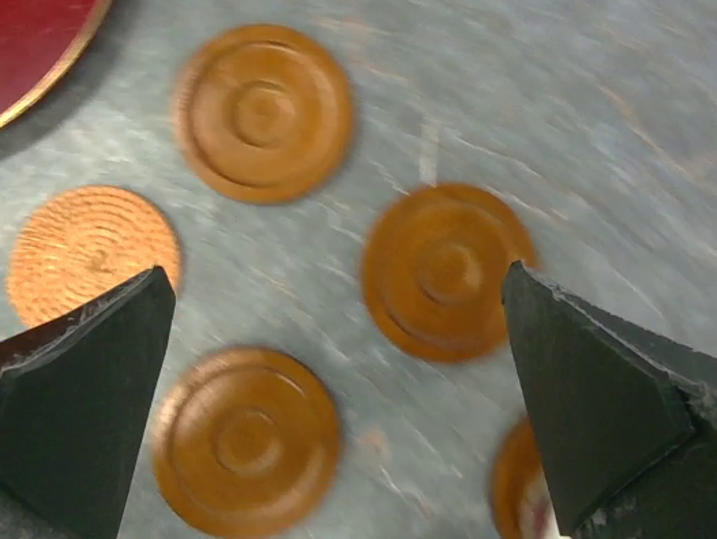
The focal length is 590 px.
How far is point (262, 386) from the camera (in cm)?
34.5
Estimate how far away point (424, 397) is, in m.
0.361
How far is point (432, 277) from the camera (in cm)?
36.0
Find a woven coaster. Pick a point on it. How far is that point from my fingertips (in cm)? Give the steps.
Where the fingertips would meet: at (337, 280), depth ≈ 15.0 cm
Woven coaster: at (92, 253), depth ≈ 34.5 cm
Ahead = object depth - fingertip depth = 34.5 - 15.0 = 19.5 cm
Right of the fingertips ≈ -14.6 cm
Down from the fingertips ≈ 0.6 cm
Distance = sqrt(ahead^2 + right^2 + down^2) = sqrt(19.5^2 + (-14.6)^2 + 0.6^2) = 24.4 cm
